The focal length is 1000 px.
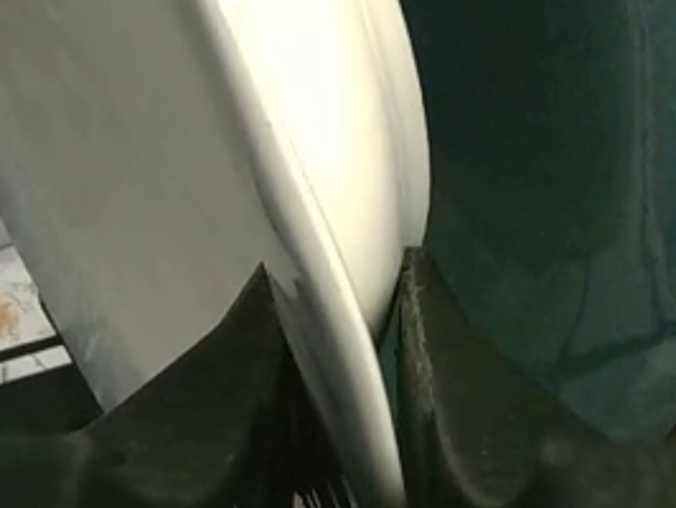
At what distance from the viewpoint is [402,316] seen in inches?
4.79

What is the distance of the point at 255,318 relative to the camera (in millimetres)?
114

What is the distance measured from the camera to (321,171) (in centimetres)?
11.3

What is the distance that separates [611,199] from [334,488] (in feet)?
0.17

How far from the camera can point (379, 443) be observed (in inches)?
4.09

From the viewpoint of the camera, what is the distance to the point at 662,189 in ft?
0.40

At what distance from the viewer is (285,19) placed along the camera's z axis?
10.8 centimetres

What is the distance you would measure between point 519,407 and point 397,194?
0.05m

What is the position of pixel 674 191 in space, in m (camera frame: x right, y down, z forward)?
(0.041, -0.008, 0.120)

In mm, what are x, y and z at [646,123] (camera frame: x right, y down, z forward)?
(38, -16, 120)

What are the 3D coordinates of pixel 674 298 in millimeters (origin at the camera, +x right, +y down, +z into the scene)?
(42, 5, 125)

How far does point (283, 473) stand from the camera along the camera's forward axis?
0.10 meters

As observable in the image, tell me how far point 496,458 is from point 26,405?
1.208 ft

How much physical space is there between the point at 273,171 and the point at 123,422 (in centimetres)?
2.5

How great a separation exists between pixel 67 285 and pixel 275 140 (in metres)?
0.15

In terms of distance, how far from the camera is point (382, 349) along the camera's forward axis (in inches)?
5.12

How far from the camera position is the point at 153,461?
0.08 meters

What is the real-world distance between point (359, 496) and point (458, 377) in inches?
0.73
